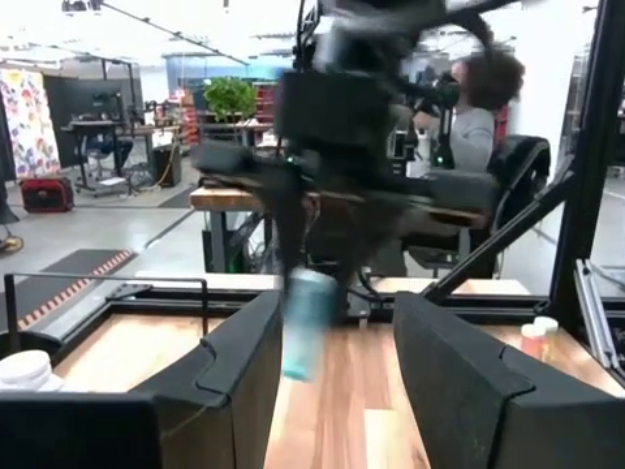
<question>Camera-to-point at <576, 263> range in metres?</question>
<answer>Roughly 0.62 metres.</answer>
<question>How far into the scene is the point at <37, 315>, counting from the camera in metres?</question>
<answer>Roughly 2.41 metres.</answer>
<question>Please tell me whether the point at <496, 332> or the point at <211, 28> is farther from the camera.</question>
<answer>The point at <211, 28>.</answer>
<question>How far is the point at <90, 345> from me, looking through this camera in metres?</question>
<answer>Roughly 0.62 metres.</answer>
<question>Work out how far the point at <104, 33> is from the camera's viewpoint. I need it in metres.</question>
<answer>Roughly 4.68 metres.</answer>
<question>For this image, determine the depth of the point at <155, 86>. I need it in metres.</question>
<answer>Roughly 4.93 metres.</answer>
